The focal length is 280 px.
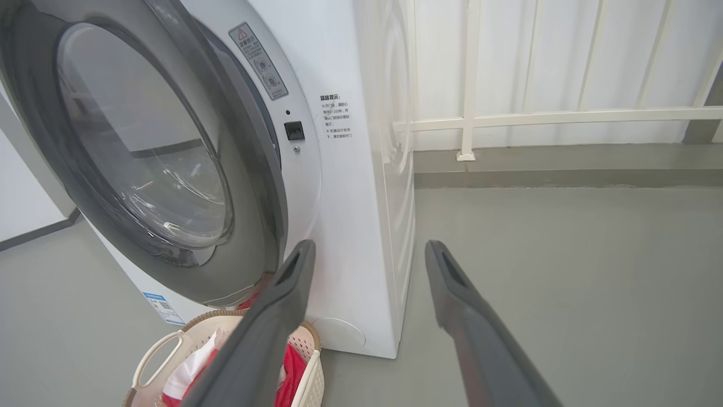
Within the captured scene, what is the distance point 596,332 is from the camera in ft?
1.84

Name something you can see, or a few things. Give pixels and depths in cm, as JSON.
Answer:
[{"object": "latch socket", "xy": [294, 130], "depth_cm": 35.7}]

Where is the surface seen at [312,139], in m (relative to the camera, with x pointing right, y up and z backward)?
(-0.061, 0.111, -0.355)

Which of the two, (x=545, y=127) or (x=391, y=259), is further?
(x=545, y=127)

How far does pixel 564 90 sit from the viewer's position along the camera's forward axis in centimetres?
106.9

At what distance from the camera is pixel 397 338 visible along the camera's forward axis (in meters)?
0.56

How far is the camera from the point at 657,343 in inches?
20.25

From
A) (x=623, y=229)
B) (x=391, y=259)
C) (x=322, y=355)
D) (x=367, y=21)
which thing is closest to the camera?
(x=367, y=21)

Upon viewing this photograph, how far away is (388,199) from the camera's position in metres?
0.44

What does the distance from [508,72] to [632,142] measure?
2.152 ft

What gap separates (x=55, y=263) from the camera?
116.8cm

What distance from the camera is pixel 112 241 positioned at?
0.51m

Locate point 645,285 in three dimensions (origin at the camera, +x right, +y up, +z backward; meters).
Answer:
(0.687, -0.144, -0.638)

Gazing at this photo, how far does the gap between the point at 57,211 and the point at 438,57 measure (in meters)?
1.97

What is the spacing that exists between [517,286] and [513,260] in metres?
0.10

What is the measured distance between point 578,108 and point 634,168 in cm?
31.0

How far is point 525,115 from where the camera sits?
3.701 ft

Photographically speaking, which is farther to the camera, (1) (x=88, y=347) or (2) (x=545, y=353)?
(1) (x=88, y=347)
